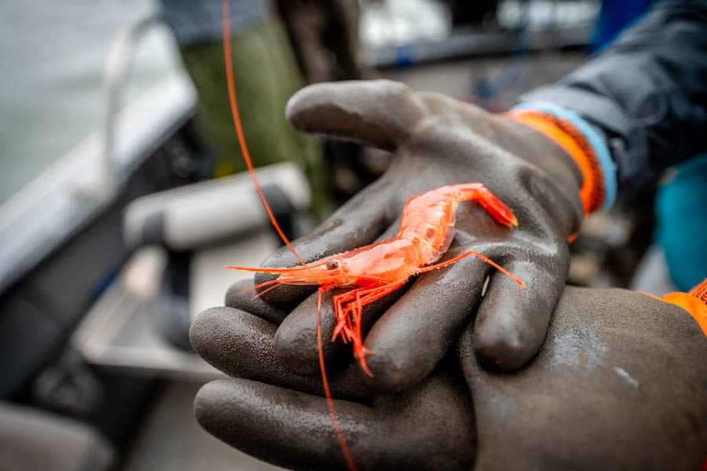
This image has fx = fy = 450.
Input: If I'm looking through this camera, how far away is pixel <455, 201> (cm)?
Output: 24.7 cm
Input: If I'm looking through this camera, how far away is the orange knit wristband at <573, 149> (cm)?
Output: 28.2 cm
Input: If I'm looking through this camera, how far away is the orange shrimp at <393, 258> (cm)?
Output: 23.1 cm
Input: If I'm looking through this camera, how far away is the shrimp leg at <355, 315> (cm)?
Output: 20.2 cm
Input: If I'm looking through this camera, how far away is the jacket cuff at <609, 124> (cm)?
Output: 28.2 cm
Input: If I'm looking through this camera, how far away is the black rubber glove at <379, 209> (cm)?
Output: 25.2 cm
